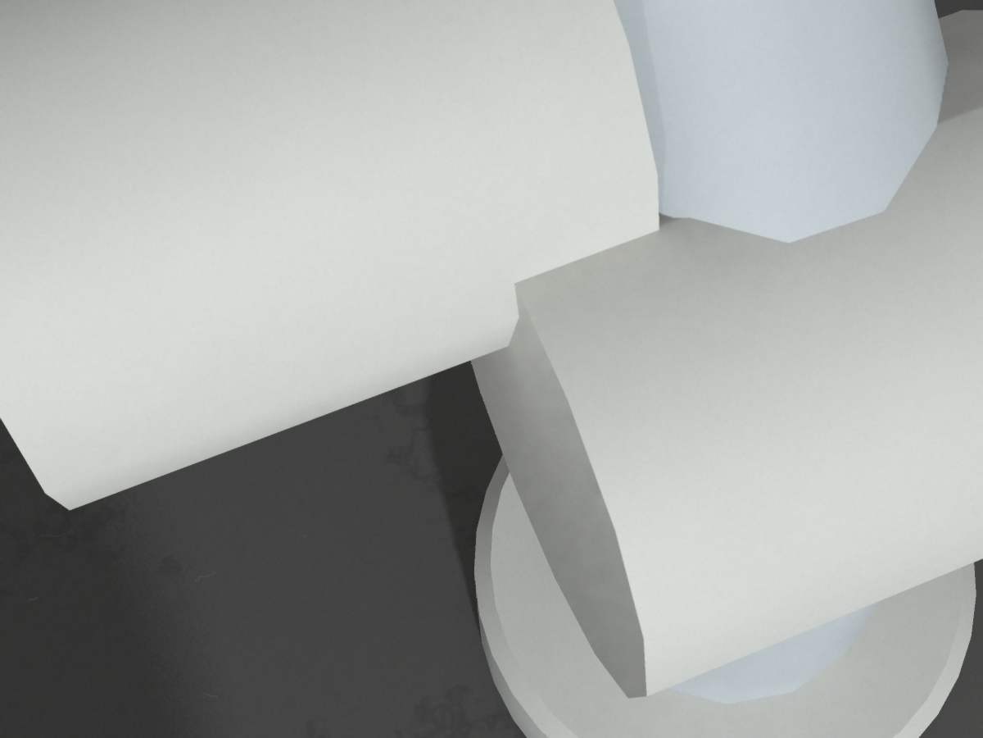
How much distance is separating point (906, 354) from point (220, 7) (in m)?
0.112

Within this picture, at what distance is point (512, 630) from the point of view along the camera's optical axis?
0.399 meters

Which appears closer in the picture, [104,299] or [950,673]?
[104,299]

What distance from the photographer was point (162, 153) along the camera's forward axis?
0.228 meters

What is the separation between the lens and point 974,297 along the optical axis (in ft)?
0.837

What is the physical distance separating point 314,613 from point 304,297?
0.697 feet

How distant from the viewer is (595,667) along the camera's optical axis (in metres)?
0.395

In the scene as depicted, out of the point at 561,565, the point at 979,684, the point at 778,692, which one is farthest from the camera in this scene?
the point at 979,684

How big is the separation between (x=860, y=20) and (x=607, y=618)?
0.344 feet

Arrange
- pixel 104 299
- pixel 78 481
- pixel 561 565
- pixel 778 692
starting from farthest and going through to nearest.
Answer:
pixel 778 692
pixel 561 565
pixel 78 481
pixel 104 299

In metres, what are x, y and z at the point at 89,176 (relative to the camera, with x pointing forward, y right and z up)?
(0.226, -0.054, 0.026)

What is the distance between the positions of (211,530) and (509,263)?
0.721 feet

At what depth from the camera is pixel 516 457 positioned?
0.319 m

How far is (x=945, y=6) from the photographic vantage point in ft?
1.678

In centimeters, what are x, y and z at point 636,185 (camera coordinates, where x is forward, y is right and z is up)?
(24.7, 2.1, 2.7)

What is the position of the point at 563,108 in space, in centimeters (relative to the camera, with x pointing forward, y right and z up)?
(23.8, 1.0, 3.7)

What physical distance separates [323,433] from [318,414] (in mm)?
186

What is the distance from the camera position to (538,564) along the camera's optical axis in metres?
0.405

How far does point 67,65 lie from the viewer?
0.743 feet

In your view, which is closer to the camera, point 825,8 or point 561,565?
point 825,8

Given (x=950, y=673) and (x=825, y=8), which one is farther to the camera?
(x=950, y=673)

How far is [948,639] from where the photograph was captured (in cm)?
39.6

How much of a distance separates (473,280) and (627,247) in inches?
0.97
